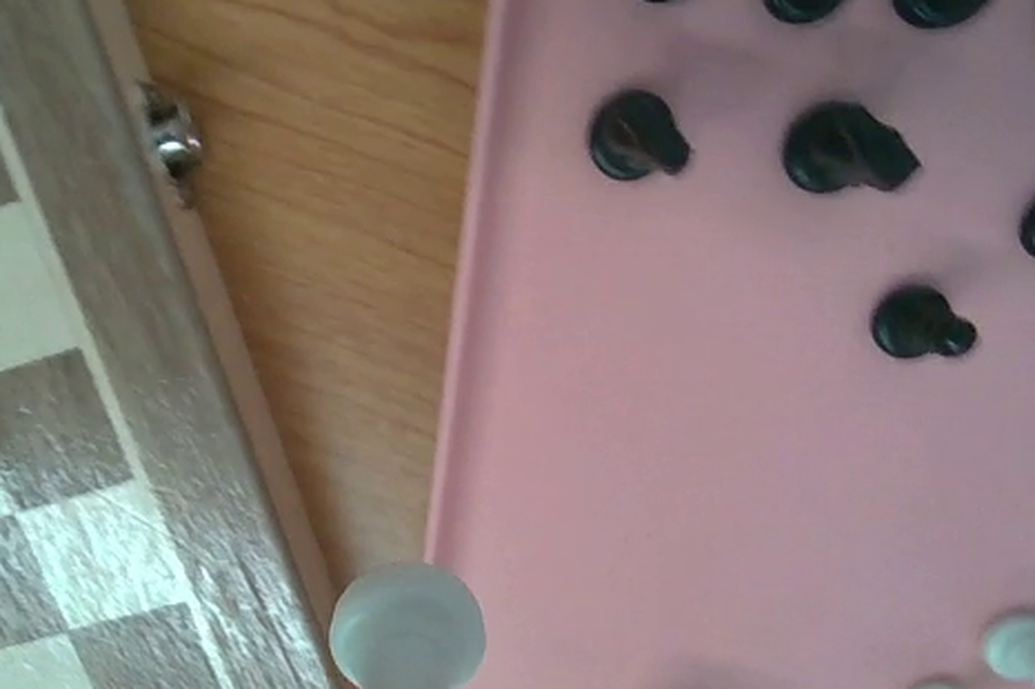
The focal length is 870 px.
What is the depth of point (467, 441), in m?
0.200
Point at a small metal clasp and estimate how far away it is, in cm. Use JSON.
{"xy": [172, 134], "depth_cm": 17.5}
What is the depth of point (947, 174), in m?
0.178
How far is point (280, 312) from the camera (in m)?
0.199
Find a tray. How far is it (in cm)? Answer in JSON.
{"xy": [687, 476], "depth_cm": 20.2}
